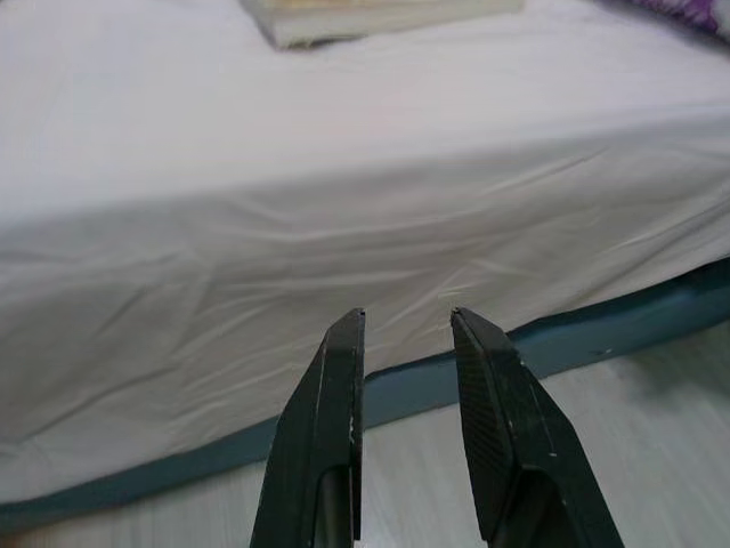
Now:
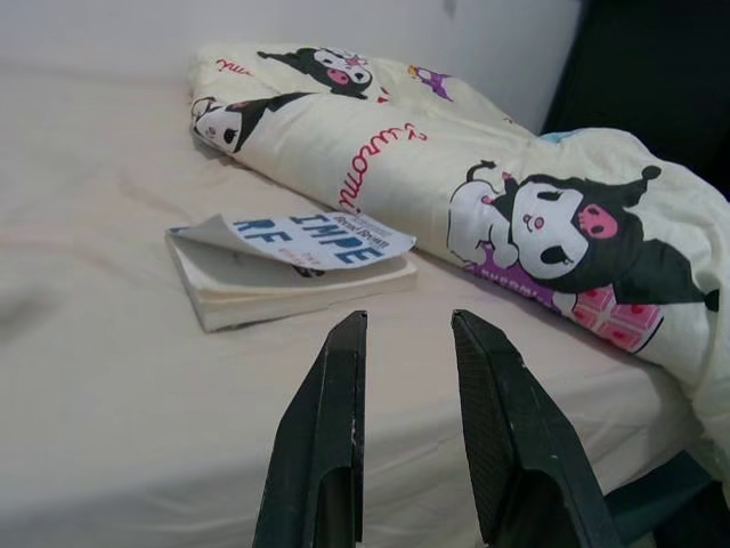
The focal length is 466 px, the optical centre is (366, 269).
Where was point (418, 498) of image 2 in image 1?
[525, 236]
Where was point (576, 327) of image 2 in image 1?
[728, 48]
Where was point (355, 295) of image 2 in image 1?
[447, 14]
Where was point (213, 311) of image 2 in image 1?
[284, 17]
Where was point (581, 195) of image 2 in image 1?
out of view
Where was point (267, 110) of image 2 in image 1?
out of view
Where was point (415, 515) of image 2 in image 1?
[519, 257]
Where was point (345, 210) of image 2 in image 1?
out of view
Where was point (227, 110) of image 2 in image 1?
out of view
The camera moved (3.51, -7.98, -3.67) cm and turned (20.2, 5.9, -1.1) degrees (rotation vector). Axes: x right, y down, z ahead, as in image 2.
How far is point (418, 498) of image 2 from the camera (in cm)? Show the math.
Same point in image 1: (525, 236)
Lens distortion: small
With the camera's turn undone = (525, 236) rotated by (-20.2, -5.9, 1.1) degrees = (477, 405)
Shift in y = 405 - 498 = -93 px
Pixels from centre = 405 - 269 = 136 px
Depth = (focal length * move down - pixels from centre * move ahead) / shift = (466 * (-7.98) - 136 * (-3.67)) / (-93) = (-3718.68 - (-499.12)) / (-93) = -3219.56 / (-93) = 34.6 cm
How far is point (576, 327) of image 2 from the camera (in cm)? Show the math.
Same point in image 1: (728, 48)
Lens distortion: small
With the camera's turn undone = (728, 48) rotated by (-20.2, -5.9, 1.1) degrees = (632, 240)
Shift in y = 240 - 327 = -87 px
Pixels from centre = 240 - 269 = -29 px
Depth = (focal length * move down - pixels from centre * move ahead) / shift = (466 * (-7.98) - (-29) * (-3.67)) / (-87) = (-3718.68 - 106.43) / (-87) = -3825.11 / (-87) = 44.0 cm
